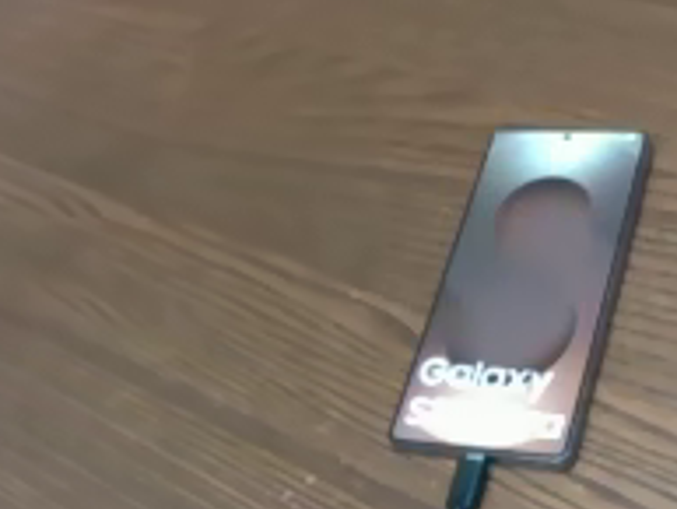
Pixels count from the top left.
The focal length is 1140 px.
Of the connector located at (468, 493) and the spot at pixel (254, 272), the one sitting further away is the spot at pixel (254, 272).
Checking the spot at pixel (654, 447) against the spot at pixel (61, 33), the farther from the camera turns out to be the spot at pixel (61, 33).
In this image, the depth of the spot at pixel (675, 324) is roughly 446 mm.
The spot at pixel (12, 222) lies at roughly 644 mm from the camera.
